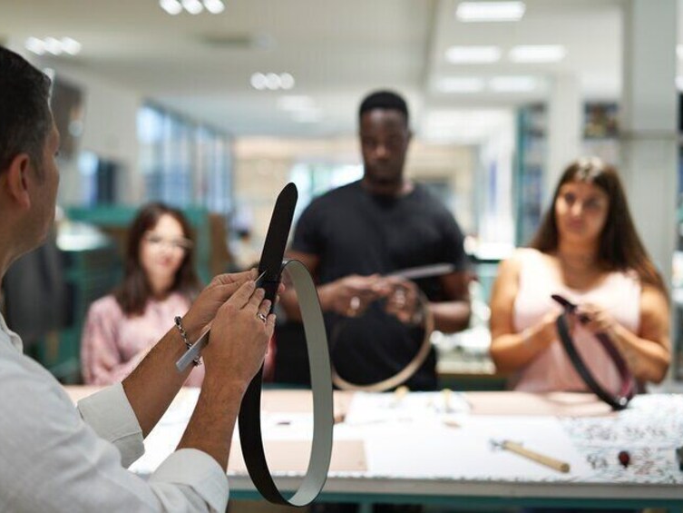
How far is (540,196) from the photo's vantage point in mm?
11273

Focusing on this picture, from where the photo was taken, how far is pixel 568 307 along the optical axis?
2.51 meters

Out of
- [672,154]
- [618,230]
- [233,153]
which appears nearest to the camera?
[618,230]

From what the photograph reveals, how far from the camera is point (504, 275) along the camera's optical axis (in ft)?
9.27

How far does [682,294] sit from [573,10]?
2.00 m

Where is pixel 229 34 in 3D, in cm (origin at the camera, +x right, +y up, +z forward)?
(-106, 209, 826)

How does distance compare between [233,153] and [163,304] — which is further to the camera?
[233,153]

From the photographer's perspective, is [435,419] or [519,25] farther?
[519,25]

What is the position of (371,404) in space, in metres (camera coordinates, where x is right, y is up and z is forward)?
(0.09, -0.43, 2.58)

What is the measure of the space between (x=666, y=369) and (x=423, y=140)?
16356 millimetres

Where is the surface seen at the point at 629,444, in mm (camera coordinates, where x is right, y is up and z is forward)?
(709, -462, 2175)

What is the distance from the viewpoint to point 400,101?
303 cm

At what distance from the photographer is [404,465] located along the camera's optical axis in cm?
200

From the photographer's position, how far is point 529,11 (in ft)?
19.2

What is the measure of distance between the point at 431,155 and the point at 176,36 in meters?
14.3

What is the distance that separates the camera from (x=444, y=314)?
2954mm

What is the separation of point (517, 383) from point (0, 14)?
619 cm

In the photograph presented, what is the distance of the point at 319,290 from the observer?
2.81m

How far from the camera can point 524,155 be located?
11.7 meters

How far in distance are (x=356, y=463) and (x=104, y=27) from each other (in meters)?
6.94

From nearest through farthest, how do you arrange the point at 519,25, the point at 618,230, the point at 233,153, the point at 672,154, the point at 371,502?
the point at 371,502 < the point at 618,230 < the point at 672,154 < the point at 519,25 < the point at 233,153

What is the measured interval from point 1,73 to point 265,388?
221cm

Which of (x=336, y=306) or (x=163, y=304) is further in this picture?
(x=163, y=304)
